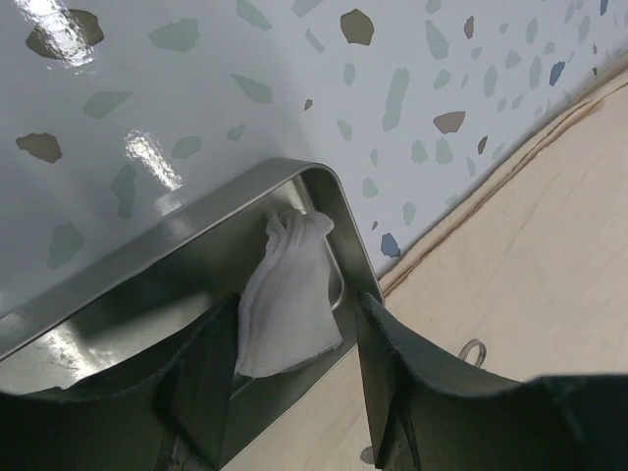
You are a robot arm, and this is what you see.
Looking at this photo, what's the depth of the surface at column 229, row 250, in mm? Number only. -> 158
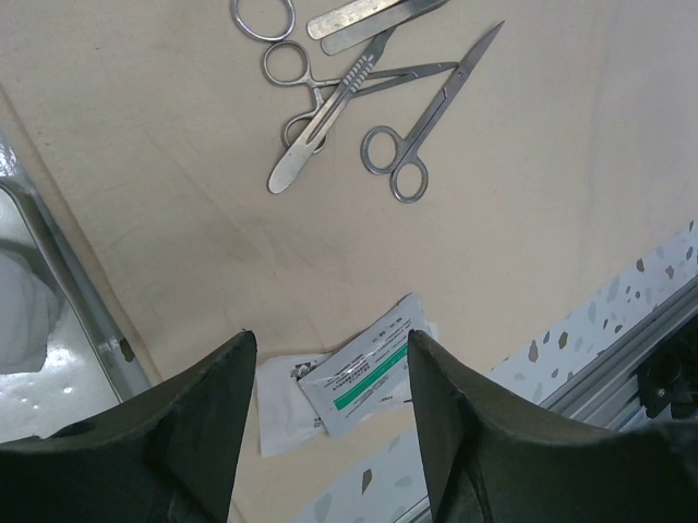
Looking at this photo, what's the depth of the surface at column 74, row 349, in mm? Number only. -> 193
